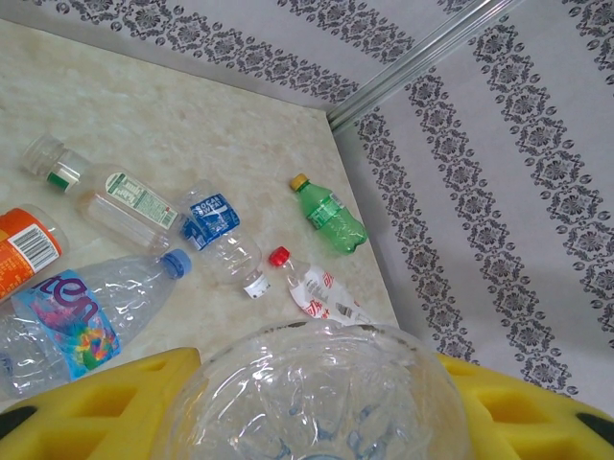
Is the distance from the camera to the spot at (228,17) smaller than the distance from the camera to the spot at (170,303)? Return a boolean.
false
Can you tell if the spot at (132,23) is closer to the camera than the spot at (87,244)? Return a boolean.
false
Tell me the distance from the viewpoint to the spot at (54,101). (Unit: inches) Reply in plain English.
The distance between the lens and the spot at (54,101) is 17.0 inches.
Measure the straight-line distance from the spot at (415,117) to the spot at (199,214). (Unit: inches) Reply in plain English.
The vector from the spot at (415,117) to the spot at (199,214) has a length of 19.6 inches.
Looking at this photo, what's the depth of the spot at (199,214)? (Unit: inches) Reply in plain English.
The depth of the spot at (199,214) is 17.5 inches.
